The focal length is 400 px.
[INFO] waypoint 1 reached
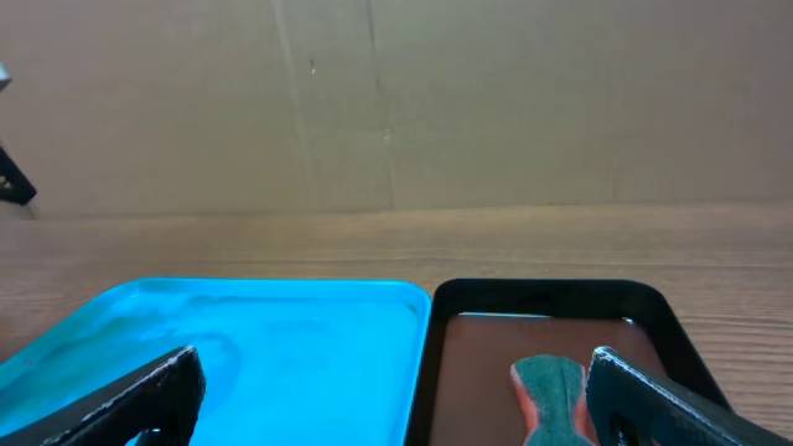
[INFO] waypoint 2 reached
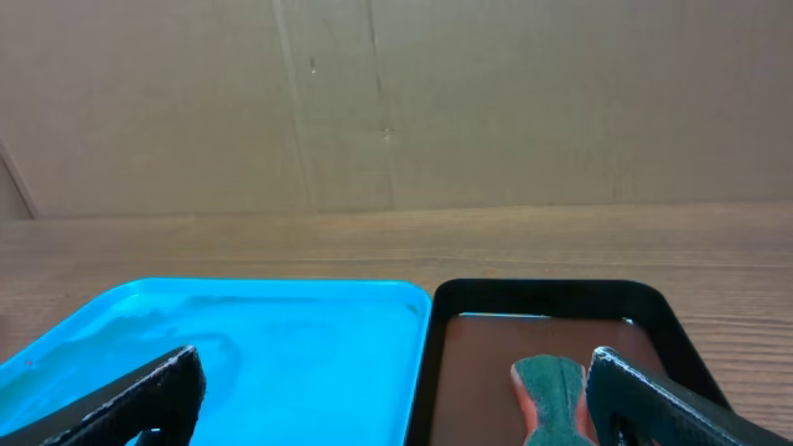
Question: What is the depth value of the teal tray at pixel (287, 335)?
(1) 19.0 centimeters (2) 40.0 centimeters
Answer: 2

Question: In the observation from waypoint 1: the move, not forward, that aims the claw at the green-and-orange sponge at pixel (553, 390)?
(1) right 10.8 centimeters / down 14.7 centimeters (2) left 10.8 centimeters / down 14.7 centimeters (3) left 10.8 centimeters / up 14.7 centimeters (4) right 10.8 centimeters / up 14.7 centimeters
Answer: 1

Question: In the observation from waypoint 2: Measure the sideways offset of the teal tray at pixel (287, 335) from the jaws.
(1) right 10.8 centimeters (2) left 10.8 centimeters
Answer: 2

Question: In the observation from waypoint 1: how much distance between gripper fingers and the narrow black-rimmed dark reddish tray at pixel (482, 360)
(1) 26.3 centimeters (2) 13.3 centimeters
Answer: 1

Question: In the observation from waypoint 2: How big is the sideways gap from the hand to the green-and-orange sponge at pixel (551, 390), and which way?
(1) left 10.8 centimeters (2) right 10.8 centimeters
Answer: 2

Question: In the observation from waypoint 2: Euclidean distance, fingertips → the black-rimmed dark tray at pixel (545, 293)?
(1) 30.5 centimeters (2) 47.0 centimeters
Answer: 1

